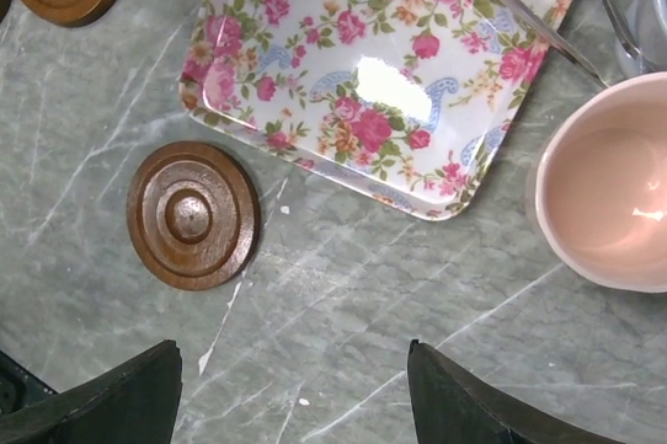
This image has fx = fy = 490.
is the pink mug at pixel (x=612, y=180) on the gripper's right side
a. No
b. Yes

b

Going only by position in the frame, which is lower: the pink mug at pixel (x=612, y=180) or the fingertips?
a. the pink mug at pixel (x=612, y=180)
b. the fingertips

b

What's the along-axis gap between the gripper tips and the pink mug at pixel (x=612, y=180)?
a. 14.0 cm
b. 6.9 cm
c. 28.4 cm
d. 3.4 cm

a

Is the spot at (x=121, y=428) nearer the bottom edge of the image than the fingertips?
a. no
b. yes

b

